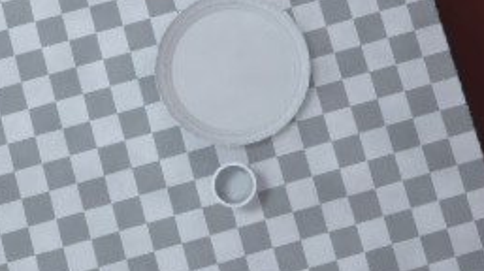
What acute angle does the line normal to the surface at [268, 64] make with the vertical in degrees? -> 0
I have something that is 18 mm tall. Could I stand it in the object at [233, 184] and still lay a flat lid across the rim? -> Yes
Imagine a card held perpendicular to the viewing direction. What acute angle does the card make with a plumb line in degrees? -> 86
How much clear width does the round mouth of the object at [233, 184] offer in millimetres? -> 43
